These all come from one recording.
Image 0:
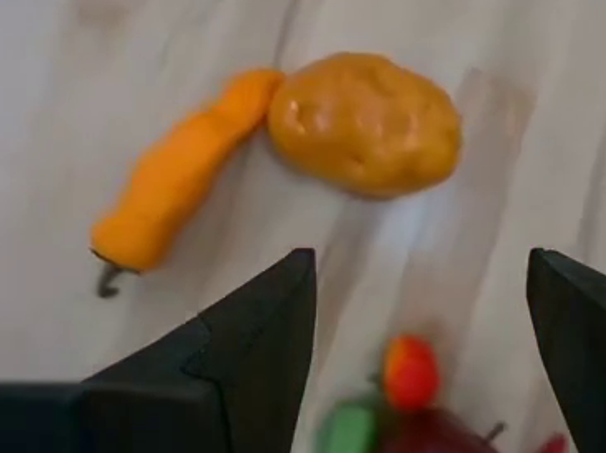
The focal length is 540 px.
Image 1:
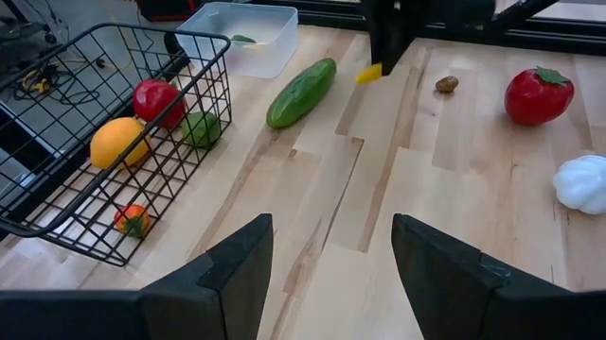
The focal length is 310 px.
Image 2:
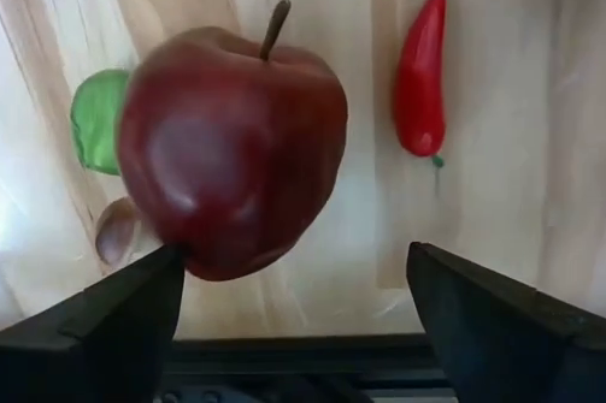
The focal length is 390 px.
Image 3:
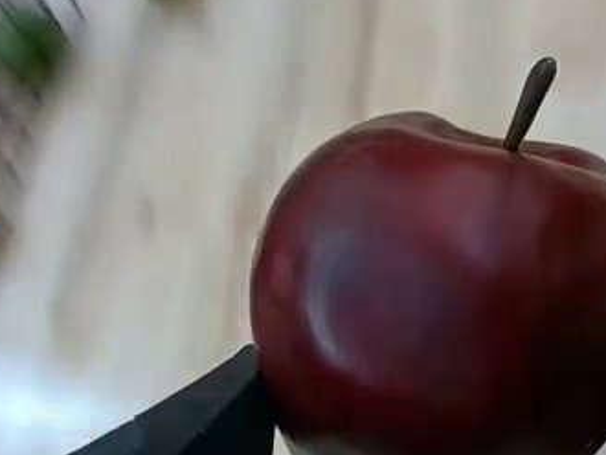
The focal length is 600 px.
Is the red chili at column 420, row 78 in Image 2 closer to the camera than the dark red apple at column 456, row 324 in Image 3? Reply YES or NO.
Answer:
NO
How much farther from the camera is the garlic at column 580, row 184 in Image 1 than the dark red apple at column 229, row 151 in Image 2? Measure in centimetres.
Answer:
21.1 cm
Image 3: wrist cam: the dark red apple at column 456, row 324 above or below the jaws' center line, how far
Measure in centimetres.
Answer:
up 2.3 cm
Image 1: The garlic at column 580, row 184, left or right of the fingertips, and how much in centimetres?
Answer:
right 26.2 cm
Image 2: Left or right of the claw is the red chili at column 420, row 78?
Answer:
right
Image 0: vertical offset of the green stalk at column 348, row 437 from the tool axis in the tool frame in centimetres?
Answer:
down 14.7 cm
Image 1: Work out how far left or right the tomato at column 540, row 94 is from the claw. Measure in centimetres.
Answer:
right 26.5 cm
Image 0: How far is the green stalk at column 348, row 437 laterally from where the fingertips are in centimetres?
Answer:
left 2.3 cm
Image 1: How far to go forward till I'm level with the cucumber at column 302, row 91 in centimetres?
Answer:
34.7 cm
